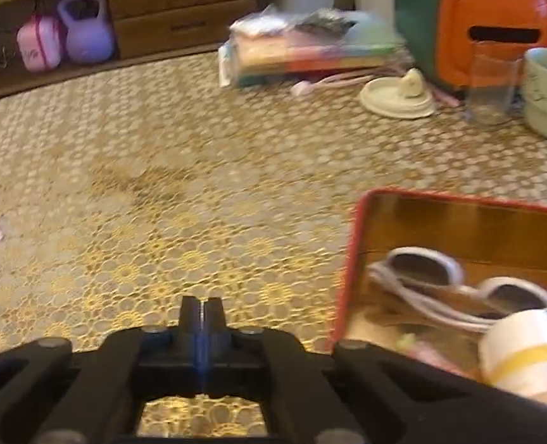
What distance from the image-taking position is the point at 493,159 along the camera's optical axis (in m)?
0.411

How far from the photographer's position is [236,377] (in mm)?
91

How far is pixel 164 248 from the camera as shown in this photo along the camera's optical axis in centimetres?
34.4

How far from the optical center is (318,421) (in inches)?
2.55

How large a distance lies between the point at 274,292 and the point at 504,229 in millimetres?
156

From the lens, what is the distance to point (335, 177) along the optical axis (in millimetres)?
400

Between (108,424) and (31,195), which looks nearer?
(108,424)

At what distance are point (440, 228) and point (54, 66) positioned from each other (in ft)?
5.200

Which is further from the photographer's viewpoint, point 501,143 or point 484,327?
point 501,143

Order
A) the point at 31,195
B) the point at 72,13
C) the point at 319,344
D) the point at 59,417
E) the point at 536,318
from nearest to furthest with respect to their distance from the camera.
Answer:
the point at 59,417 < the point at 536,318 < the point at 319,344 < the point at 31,195 < the point at 72,13

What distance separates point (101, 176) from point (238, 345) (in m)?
0.364

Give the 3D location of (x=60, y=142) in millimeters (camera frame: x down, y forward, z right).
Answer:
(-87, 475, -233)

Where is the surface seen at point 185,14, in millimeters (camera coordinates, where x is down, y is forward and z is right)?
(-702, 1468, -285)

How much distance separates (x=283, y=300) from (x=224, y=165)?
0.546ft

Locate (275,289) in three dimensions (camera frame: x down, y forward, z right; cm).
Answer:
(4.5, 30.9, 0.2)

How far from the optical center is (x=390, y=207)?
28.2 cm

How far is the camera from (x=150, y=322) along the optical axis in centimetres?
29.1

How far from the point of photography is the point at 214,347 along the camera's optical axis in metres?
0.097

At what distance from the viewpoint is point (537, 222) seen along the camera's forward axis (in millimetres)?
266

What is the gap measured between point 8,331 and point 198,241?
0.154 meters

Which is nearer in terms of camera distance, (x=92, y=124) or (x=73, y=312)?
(x=73, y=312)

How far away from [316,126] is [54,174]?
26.8 cm

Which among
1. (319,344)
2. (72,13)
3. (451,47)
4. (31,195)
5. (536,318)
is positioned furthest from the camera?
(72,13)
